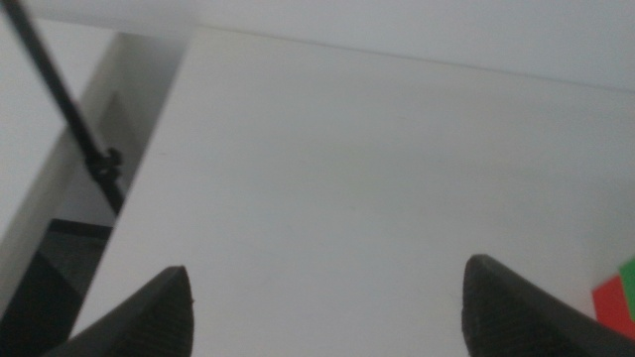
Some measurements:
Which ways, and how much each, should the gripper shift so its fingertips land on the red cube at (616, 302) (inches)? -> 10.7 inches right, 7.4 inches down, 9.4 inches forward
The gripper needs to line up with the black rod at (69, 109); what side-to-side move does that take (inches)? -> 9.8 inches left
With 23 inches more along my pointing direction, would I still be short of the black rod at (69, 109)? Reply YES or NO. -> NO
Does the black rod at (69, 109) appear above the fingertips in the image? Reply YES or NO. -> YES
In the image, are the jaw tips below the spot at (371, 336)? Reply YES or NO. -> NO
